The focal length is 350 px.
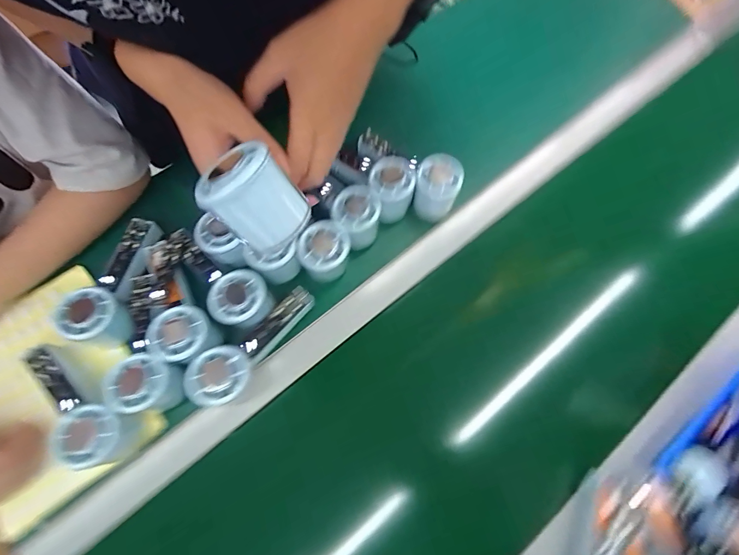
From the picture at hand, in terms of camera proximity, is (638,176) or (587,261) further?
(638,176)

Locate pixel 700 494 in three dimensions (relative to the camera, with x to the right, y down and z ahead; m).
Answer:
(0.364, 0.238, 0.386)

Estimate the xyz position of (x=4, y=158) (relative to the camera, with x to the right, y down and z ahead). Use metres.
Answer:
(-0.390, -0.127, 0.374)

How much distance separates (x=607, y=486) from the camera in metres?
0.38

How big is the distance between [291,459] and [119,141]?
1.717ft

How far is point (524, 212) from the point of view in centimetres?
103.2

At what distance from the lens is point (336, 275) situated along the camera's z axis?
1.517 ft

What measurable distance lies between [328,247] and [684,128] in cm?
167.8

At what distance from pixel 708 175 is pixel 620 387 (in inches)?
52.58

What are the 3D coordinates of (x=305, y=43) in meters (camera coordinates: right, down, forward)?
(-0.049, -0.181, 0.272)

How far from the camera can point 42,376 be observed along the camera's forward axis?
368mm

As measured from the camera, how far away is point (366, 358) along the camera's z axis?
724 mm

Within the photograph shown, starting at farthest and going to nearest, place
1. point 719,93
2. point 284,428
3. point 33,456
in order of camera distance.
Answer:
point 719,93, point 284,428, point 33,456

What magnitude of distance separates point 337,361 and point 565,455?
1.459 ft

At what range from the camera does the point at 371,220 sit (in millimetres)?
418

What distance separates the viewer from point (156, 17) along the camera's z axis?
0.759ft

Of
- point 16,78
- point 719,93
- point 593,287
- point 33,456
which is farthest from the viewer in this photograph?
point 719,93

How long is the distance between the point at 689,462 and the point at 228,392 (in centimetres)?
51.0

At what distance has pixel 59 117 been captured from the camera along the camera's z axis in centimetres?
35.3

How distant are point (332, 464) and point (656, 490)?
0.46 m

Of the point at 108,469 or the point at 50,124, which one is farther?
the point at 108,469

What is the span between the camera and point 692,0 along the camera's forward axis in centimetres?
61.0
